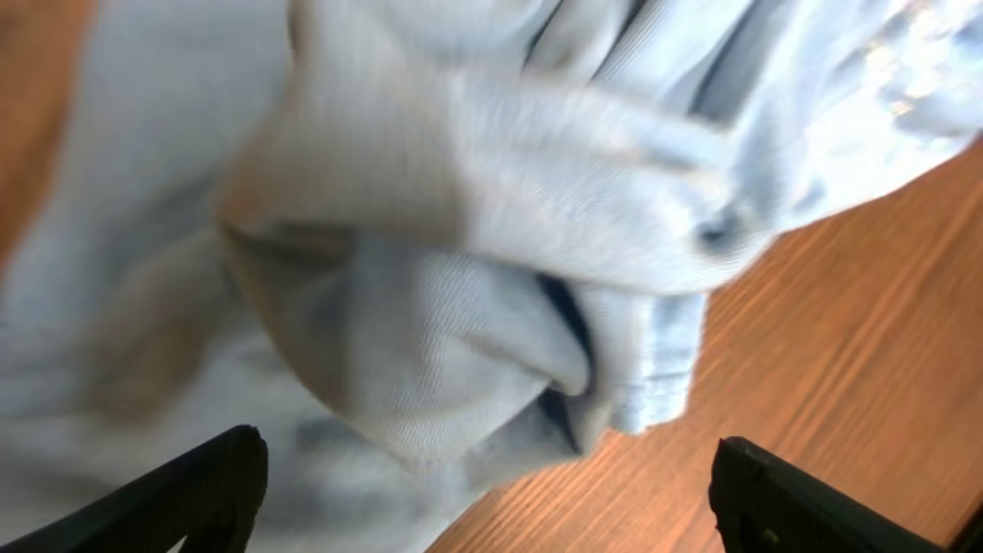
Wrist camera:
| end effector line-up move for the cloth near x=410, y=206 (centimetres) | 1 to the left, 5 up |
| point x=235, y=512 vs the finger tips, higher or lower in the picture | lower |
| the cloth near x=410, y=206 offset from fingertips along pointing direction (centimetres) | 1 |
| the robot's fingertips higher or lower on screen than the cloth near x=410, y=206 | lower |
